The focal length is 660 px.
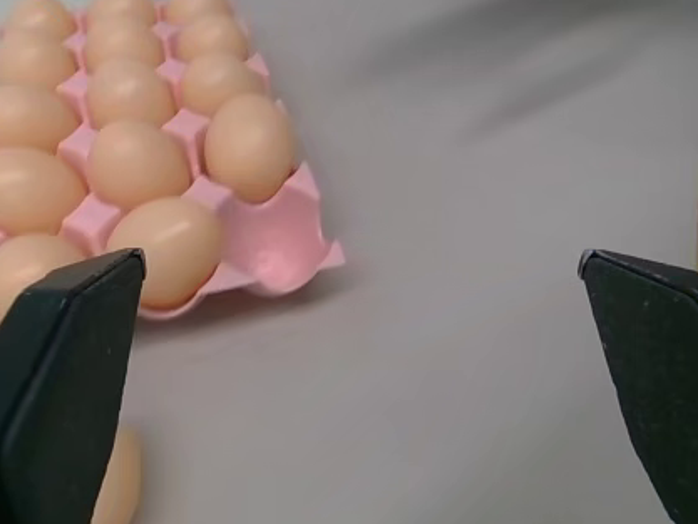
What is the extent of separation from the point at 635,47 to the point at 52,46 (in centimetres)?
35.0

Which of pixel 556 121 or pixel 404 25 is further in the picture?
pixel 404 25

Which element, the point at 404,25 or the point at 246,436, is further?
the point at 404,25

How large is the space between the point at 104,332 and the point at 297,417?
159 millimetres

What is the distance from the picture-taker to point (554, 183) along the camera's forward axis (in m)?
0.33

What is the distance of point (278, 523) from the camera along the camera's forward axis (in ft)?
0.69

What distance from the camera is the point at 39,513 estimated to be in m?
0.06

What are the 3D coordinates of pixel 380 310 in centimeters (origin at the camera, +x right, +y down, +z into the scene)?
(1.2, 2.0, 26.9)

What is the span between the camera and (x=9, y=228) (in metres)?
0.24

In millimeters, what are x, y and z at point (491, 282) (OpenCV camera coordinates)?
(60, 8, 283)

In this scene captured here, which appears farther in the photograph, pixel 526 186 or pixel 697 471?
pixel 526 186

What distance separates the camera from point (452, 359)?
0.26 meters

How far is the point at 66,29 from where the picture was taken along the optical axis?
342 millimetres

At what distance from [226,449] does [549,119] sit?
252 mm

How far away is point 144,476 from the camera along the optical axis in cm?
21.6

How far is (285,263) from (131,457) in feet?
0.34

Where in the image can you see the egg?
(109, 499)

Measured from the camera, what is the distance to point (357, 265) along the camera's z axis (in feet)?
0.94
